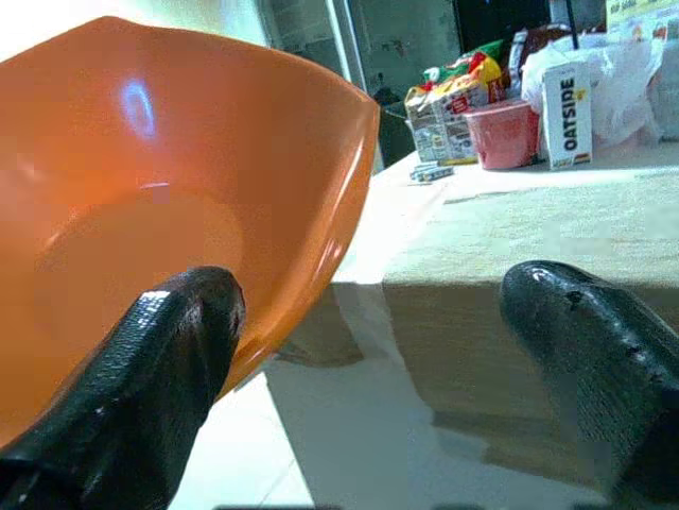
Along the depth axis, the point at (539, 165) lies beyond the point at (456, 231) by 0.16 m.
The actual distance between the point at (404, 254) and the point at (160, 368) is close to 0.32 m.
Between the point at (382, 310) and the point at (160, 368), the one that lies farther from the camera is the point at (382, 310).
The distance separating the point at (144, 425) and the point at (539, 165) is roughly 0.59 m.
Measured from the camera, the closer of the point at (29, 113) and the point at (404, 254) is the point at (29, 113).
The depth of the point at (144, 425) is 0.06 m.
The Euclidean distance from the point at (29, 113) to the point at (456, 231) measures 0.32 m.
